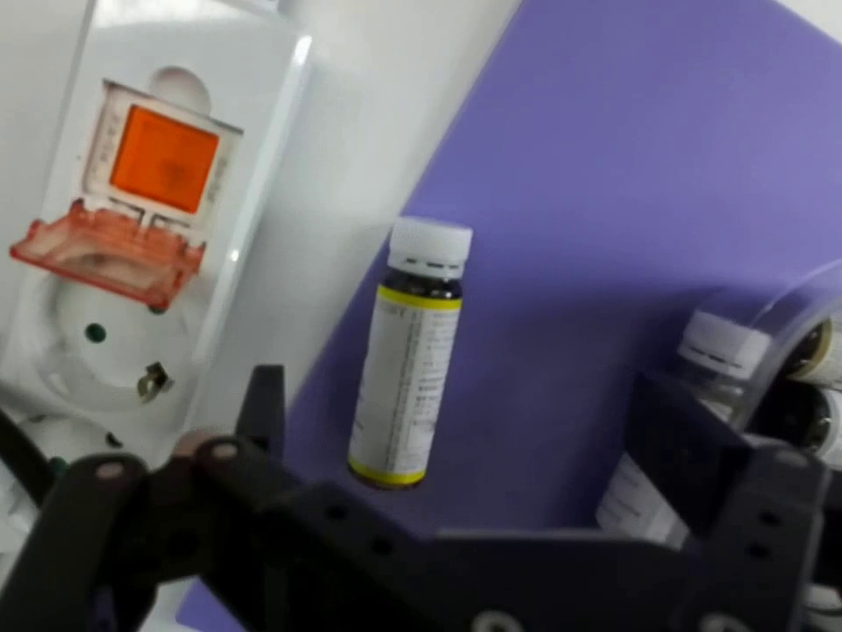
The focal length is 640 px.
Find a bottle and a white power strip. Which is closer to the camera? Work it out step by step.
Bottle: pixel (412, 330), depth ≈ 17.4 cm
White power strip: pixel (182, 97), depth ≈ 14.5 cm
Depths: 14.5 < 17.4
Answer: white power strip
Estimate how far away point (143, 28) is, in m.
0.14
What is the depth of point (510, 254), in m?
0.19
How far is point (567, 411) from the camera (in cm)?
20.6
